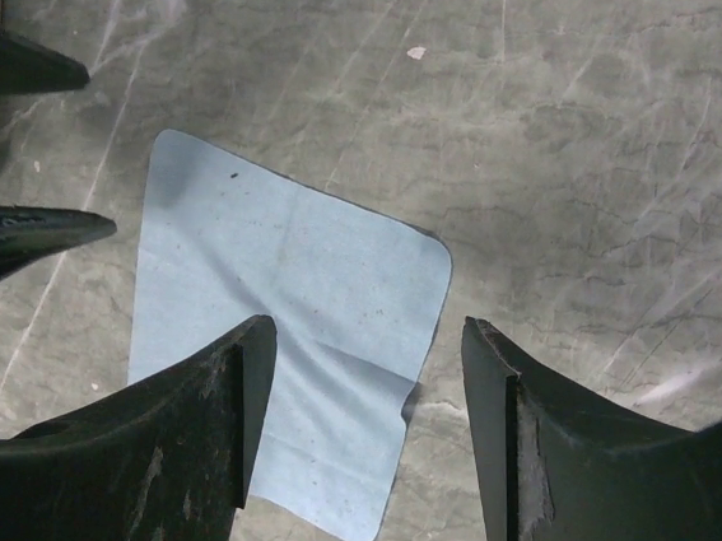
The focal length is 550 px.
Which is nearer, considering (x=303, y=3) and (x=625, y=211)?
(x=625, y=211)

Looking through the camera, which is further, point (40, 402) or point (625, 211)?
point (40, 402)

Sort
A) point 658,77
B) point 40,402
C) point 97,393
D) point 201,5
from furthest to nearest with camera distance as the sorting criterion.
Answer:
point 40,402
point 97,393
point 201,5
point 658,77

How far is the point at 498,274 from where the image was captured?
0.590 feet

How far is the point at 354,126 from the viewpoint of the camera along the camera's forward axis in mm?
192

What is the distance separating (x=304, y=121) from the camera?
0.654ft

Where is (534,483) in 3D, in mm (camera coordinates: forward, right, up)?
(74, 24, -29)

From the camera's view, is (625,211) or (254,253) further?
(254,253)

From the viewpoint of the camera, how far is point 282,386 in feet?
0.745

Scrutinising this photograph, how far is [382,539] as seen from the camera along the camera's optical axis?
22.0 cm

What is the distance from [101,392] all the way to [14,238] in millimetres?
112

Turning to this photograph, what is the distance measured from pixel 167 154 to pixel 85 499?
19.2 cm

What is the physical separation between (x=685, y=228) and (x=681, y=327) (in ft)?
0.098

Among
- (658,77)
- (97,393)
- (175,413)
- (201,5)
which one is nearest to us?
(175,413)

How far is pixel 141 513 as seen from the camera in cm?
7.2

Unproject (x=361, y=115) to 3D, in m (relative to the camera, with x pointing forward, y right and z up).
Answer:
(0.190, 0.000, 0.054)

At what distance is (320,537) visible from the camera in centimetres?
23.4

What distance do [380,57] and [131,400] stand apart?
0.137m

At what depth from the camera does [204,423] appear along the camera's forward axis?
0.094 metres

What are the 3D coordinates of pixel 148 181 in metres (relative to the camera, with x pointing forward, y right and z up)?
(0.237, -0.089, 0.038)

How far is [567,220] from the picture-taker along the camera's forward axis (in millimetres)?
167

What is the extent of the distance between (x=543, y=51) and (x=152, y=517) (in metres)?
0.154

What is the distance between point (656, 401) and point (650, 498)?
0.137 m
